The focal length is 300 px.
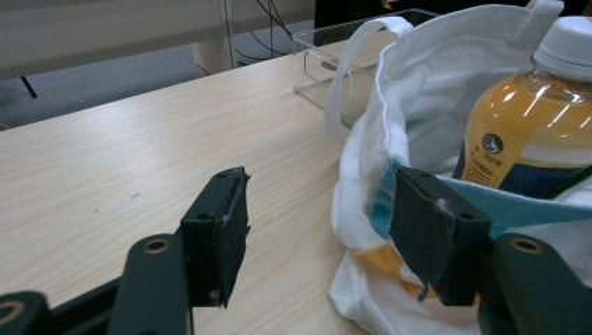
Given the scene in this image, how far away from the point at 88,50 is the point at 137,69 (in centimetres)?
80.4

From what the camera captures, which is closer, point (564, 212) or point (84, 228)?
point (564, 212)

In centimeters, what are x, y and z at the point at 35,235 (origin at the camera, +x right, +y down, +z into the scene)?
(-21.3, 5.5, 24.6)

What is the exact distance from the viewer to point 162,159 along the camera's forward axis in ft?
1.054

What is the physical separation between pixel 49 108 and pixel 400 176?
206.5 cm

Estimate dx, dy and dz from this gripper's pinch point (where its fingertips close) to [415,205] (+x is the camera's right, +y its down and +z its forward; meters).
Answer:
(0.025, 0.004, -0.026)

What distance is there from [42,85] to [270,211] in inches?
87.74

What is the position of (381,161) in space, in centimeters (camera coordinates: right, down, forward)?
(3.6, -0.3, 12.7)

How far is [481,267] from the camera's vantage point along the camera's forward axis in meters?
0.070

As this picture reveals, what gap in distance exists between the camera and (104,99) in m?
1.704

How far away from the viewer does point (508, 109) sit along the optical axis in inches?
5.94

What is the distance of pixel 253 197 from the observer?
282 mm

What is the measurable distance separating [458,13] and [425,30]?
44 mm

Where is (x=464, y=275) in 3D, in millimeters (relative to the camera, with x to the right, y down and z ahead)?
(41, 26, 73)

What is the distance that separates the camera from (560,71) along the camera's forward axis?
13.7 cm

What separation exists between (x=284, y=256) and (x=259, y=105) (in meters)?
0.237

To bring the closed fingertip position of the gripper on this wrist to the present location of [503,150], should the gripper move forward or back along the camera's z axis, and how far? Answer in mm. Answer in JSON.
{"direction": "forward", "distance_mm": 39}

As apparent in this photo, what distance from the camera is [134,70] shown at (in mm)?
2020

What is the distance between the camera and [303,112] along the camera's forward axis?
0.400 metres

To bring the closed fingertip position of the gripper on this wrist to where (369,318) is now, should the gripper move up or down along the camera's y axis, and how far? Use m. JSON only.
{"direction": "down", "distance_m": 0.084}

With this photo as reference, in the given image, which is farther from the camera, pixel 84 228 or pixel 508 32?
pixel 508 32

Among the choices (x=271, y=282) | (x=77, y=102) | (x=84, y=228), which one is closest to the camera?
(x=271, y=282)

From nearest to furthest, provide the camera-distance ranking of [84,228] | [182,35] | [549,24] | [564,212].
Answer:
1. [564,212]
2. [84,228]
3. [549,24]
4. [182,35]

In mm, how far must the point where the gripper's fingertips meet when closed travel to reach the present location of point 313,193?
175

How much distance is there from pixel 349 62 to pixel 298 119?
0.159m

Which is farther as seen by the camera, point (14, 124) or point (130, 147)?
point (14, 124)

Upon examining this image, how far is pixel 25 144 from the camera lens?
33.9 cm
